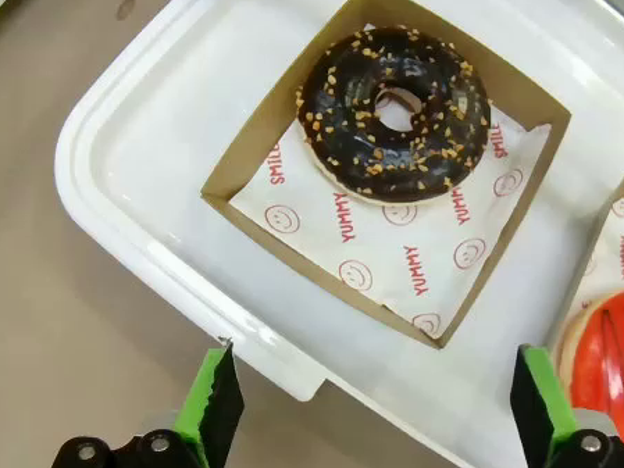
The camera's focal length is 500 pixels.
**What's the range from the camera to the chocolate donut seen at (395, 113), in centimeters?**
Its depth is about 24.1 cm.

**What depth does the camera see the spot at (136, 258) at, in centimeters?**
It's roughly 22.2 cm from the lens.

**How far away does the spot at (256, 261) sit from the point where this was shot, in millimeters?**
About 240 mm.

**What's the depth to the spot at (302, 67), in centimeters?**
The camera is 23.2 cm from the spot at (302, 67).

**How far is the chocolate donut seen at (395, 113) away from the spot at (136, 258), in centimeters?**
About 14.2 cm.

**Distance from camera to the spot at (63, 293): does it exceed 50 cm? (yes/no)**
No

